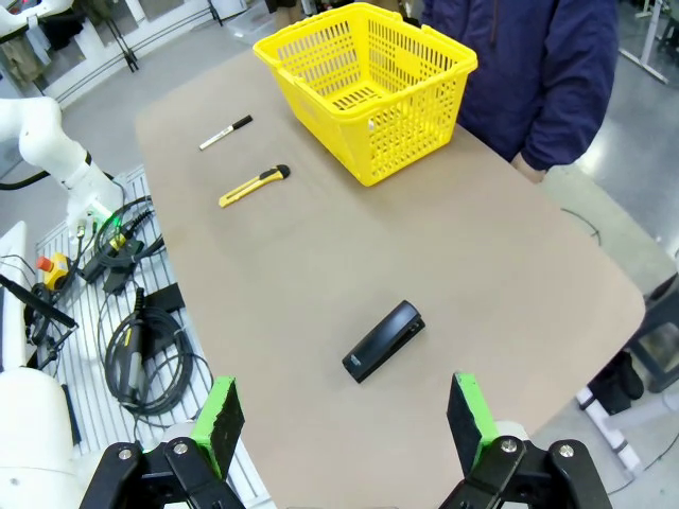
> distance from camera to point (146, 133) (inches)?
35.3
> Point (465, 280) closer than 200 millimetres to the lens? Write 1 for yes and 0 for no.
0
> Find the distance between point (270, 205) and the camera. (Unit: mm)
672
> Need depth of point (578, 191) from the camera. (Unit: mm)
1625
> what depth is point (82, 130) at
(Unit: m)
2.874
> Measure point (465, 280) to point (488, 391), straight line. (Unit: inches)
6.4
